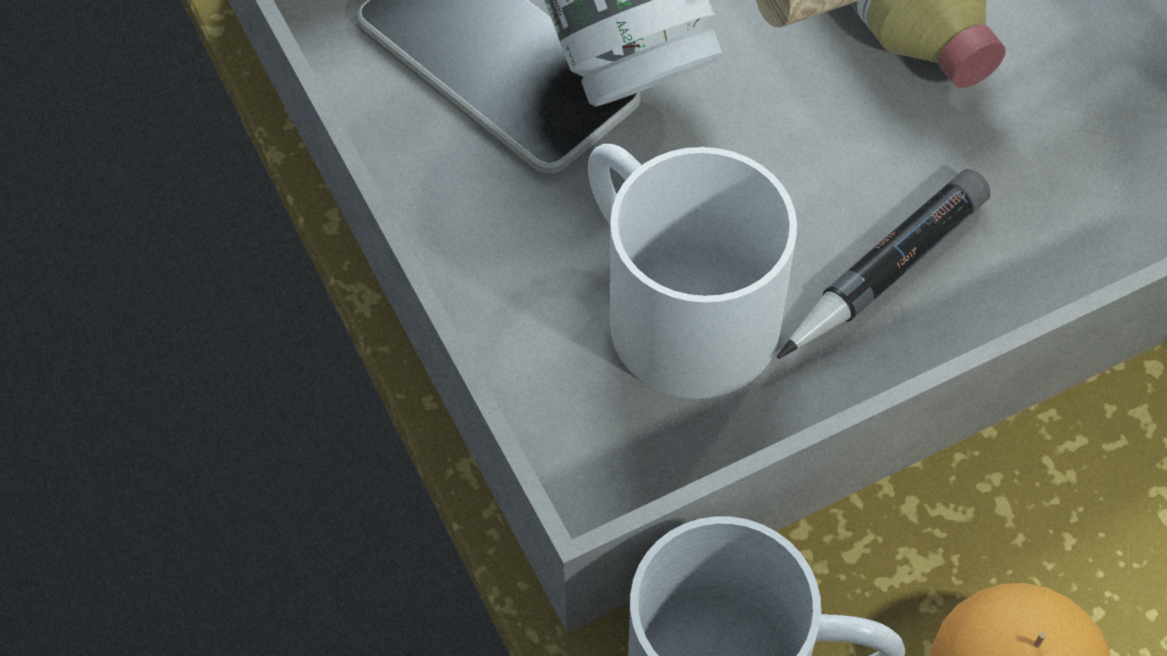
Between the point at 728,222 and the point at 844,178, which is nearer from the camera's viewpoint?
the point at 728,222

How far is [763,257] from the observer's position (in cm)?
83.3

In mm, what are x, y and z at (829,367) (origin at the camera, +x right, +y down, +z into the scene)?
(113, 18, 834)

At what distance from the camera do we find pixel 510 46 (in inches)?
36.26

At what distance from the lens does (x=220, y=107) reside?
6.733 feet

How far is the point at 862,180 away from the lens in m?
0.89

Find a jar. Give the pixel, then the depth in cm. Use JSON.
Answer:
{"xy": [633, 42], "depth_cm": 83.6}

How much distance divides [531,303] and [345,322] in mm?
93

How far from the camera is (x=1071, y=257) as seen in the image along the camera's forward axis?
2.832 feet

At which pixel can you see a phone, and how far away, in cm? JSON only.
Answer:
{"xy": [499, 72], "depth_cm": 91.2}

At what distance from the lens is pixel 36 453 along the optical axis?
6.011ft

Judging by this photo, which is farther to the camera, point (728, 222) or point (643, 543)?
point (728, 222)

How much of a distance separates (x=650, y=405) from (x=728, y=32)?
0.729ft

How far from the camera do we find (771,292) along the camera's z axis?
770 mm

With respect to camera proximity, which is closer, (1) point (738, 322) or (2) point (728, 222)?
(1) point (738, 322)

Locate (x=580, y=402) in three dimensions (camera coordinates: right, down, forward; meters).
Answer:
(-0.001, 0.034, 0.826)

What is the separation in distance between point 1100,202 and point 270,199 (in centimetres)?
126.0

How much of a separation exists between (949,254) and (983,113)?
8.8 cm

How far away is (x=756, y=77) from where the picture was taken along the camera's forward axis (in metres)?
0.92
